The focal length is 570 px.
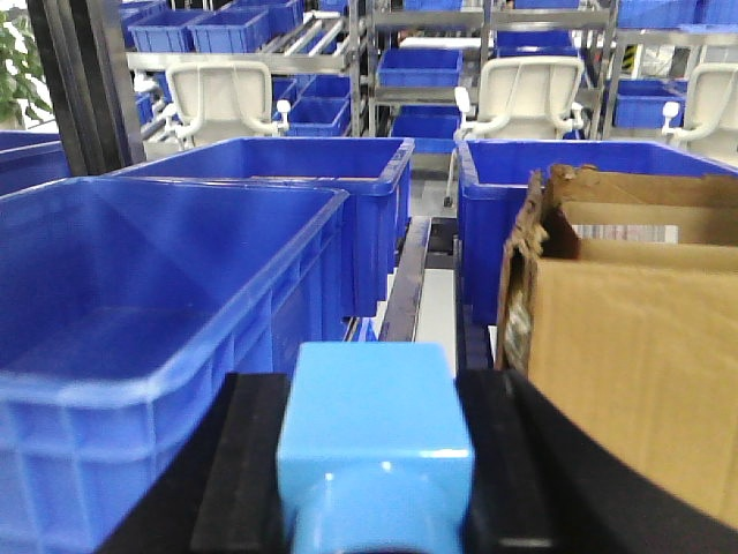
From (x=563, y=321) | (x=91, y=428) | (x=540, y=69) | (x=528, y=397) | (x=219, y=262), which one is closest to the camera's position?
(x=528, y=397)

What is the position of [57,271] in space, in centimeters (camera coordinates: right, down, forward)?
(-32.7, 1.5, 61.1)

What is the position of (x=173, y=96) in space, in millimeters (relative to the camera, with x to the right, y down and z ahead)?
(-805, -681, 2412)

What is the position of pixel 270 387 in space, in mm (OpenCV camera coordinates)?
(-17, 24, 105)

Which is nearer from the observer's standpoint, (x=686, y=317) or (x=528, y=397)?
(x=528, y=397)

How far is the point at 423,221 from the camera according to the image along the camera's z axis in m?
1.054

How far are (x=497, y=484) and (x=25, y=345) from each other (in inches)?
23.85

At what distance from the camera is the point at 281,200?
0.617 metres

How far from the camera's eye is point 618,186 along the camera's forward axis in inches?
22.62

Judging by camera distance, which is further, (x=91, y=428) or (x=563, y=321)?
(x=563, y=321)

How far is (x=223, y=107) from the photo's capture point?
2.430 metres

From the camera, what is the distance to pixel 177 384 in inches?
9.34

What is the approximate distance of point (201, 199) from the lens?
63.2 centimetres

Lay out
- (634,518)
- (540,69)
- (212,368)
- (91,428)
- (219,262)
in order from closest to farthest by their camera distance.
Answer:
(634,518)
(91,428)
(212,368)
(219,262)
(540,69)

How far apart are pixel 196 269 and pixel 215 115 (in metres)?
1.949

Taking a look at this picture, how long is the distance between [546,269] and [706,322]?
0.269ft

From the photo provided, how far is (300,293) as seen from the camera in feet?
1.446

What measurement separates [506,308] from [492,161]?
0.701 m

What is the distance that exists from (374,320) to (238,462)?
0.619 metres

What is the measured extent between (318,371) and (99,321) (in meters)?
0.615

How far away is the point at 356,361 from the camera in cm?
10.6

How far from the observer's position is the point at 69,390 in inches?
9.03

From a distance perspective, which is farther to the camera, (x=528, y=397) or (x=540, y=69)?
(x=540, y=69)
